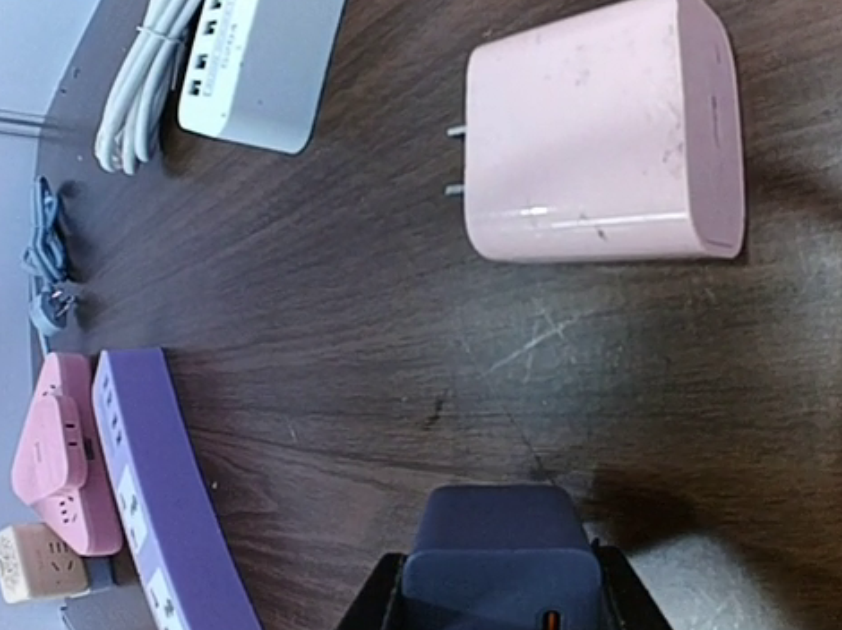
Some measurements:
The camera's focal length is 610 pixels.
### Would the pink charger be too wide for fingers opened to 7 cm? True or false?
false

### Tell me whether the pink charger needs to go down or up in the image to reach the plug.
down

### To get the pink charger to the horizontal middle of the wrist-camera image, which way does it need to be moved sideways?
left

